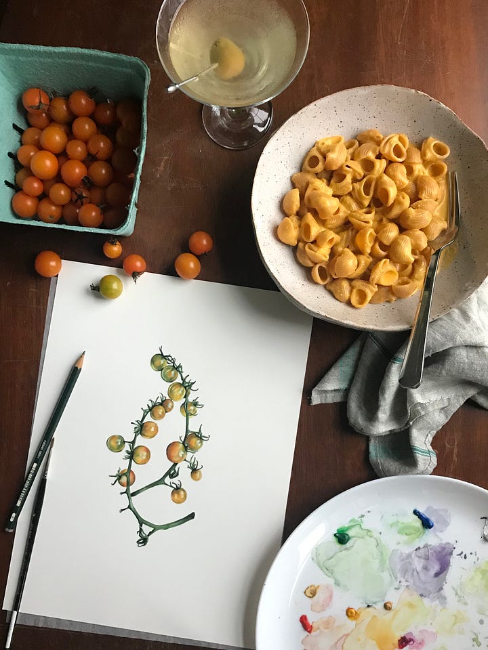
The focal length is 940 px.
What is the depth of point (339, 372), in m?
0.840
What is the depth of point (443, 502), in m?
0.838
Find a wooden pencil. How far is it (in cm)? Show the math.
Location: (44, 443)
Endpoints: (7, 531), (83, 352)
Apparent span = sqrt((83 - 7)^2 + (531 - 352)^2) = 194 px
Real span: about 17.4 cm
Distance from the camera = focal length * real span / apparent span = 940 * 17.4 / 194 = 84.3 cm
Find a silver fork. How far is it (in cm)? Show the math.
Location: (427, 292)
Endpoints: (407, 387), (455, 174)
Apparent span = sqrt((455 - 407)^2 + (387 - 174)^2) = 218 px
Real span: about 18.4 cm
Distance from the camera = focal length * real span / apparent span = 940 * 18.4 / 218 = 79.3 cm
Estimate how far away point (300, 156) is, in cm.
82.7
